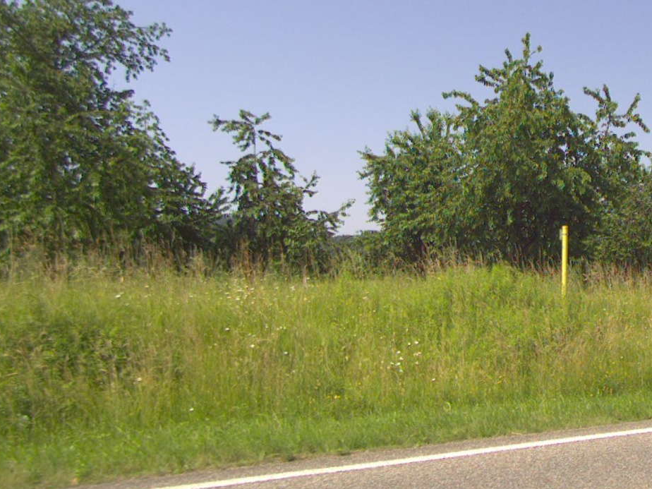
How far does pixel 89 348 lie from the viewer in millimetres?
8260

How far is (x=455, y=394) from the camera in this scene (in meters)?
8.59

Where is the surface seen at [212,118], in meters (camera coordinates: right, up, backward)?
(-4.06, 4.47, -27.20)

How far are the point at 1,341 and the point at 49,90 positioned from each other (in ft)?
54.3

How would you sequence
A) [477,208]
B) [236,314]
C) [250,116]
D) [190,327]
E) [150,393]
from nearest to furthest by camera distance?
[150,393] < [190,327] < [236,314] < [477,208] < [250,116]

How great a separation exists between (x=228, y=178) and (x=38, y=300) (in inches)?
719

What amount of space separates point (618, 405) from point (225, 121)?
21614 millimetres

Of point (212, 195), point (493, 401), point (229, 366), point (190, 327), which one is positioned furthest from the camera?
point (212, 195)

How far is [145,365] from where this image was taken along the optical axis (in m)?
8.17

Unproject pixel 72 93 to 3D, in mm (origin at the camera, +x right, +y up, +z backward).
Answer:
(-7454, 4333, -22997)

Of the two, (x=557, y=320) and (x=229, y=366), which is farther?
(x=557, y=320)

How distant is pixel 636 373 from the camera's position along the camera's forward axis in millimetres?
9667

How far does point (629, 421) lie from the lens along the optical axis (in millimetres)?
6627

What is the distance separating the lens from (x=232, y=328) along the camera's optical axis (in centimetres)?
951

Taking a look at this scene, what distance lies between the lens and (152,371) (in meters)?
8.38

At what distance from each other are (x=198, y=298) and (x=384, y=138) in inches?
908

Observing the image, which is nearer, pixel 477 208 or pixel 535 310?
pixel 535 310

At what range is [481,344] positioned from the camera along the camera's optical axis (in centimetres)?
985

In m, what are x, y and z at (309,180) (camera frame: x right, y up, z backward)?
(-0.71, 3.10, -36.28)

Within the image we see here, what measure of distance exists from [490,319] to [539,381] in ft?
4.57

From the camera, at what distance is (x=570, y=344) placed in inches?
388

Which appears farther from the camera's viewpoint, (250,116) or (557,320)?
(250,116)

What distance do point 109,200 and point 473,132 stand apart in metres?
9.73
